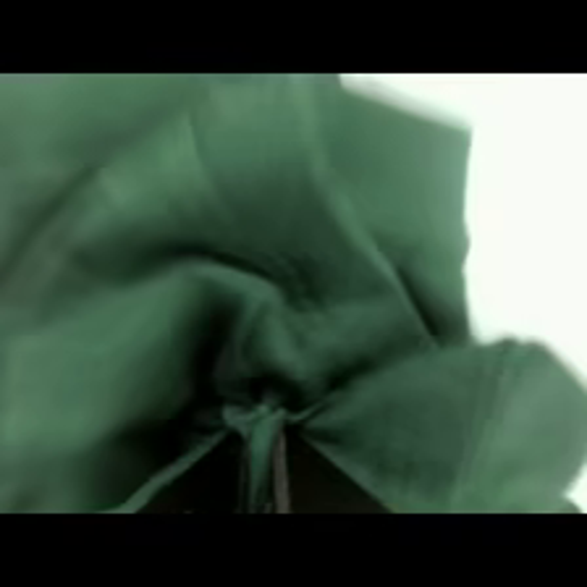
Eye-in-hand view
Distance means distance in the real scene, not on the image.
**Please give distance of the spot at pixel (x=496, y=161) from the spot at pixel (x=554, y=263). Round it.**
around 4cm

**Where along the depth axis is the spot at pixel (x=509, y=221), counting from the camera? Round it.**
around 23cm

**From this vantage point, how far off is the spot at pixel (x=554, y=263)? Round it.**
around 22cm

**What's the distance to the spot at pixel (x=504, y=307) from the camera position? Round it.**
around 23cm

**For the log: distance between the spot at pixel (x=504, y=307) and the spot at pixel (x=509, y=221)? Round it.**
around 3cm

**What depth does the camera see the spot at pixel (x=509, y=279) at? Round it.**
around 23cm

